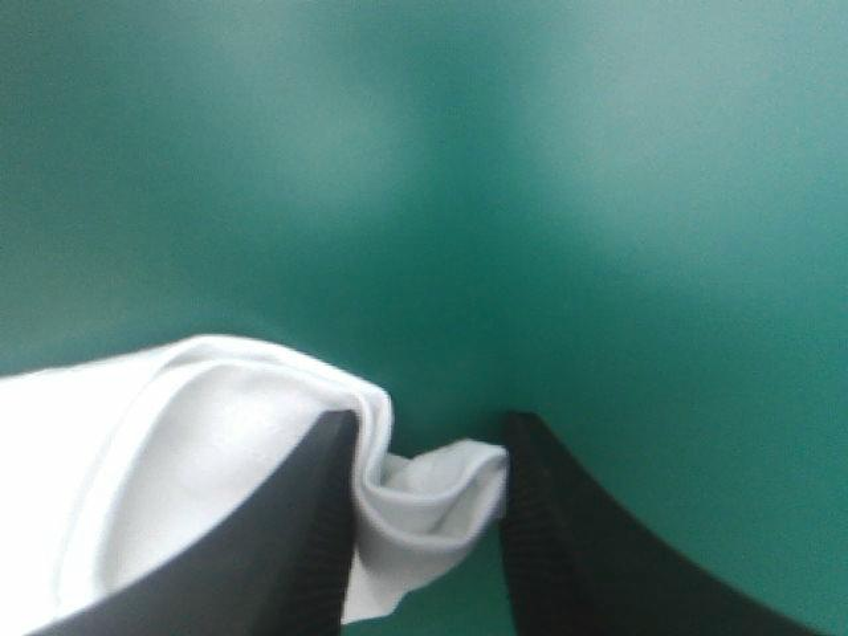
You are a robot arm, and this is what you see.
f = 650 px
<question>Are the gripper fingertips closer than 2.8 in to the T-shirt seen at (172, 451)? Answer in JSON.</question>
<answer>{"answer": true}</answer>
